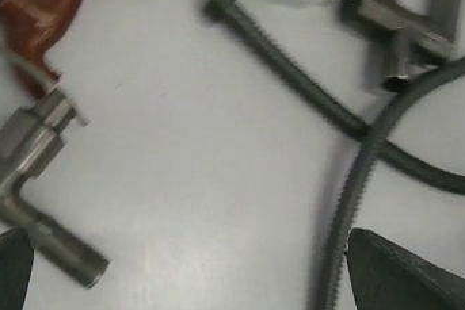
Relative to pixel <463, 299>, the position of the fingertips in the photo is higher.
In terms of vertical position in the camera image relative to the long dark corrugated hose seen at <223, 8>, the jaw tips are further down.
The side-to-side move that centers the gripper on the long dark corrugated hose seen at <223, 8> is 18 mm right.
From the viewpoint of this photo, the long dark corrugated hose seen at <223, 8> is 315 mm away.
